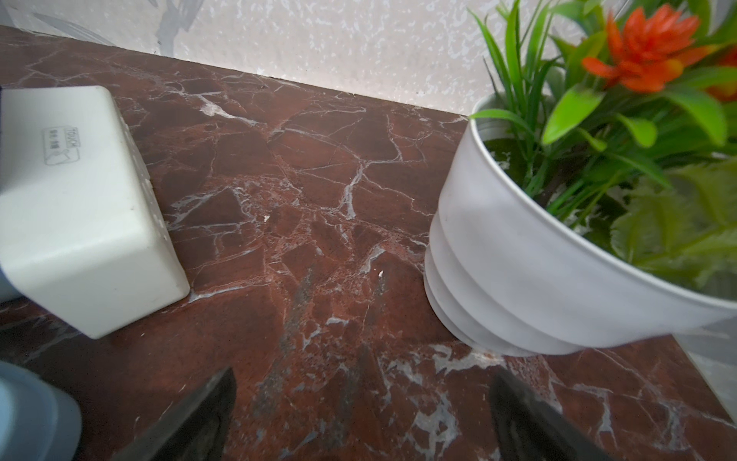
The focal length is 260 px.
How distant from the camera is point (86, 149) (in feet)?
0.428

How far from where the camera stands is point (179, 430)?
0.221ft

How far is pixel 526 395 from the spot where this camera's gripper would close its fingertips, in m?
0.053

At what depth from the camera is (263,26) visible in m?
0.352

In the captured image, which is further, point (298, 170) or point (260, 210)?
point (298, 170)

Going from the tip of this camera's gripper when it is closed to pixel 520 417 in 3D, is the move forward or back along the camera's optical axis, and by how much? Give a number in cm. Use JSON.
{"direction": "back", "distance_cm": 1.8}

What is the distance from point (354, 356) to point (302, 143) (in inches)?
8.30

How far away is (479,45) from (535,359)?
1.243 ft

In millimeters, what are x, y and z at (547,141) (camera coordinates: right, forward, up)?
(60, 83, 27)

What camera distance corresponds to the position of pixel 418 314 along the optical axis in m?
0.185

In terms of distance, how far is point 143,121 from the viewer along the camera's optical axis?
0.258 meters

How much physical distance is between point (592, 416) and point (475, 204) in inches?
6.33

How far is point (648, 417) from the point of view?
0.168 meters

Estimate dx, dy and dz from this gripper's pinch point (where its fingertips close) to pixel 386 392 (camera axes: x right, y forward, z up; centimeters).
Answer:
(1.5, 5.7, -3.7)

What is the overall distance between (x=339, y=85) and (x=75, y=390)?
409 millimetres

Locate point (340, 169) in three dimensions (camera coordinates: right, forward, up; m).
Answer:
(-0.020, 0.267, 0.060)

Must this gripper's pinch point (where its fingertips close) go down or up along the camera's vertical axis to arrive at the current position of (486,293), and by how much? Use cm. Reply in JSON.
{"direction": "up", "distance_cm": 2.3}

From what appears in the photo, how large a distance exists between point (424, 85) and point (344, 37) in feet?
0.440

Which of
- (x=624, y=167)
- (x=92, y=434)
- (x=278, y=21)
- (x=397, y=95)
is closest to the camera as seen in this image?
(x=624, y=167)

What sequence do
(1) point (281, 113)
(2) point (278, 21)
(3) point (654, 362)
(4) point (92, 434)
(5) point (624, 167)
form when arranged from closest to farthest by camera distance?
1. (5) point (624, 167)
2. (4) point (92, 434)
3. (3) point (654, 362)
4. (1) point (281, 113)
5. (2) point (278, 21)

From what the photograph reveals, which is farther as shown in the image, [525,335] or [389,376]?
[389,376]

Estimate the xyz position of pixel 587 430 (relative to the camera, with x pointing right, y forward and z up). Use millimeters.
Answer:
(139, 158, -113)

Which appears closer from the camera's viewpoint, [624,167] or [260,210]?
[624,167]

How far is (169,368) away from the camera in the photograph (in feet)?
0.460

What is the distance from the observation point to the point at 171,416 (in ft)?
0.232

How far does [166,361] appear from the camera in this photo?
0.141 m

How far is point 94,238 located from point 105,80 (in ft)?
0.978
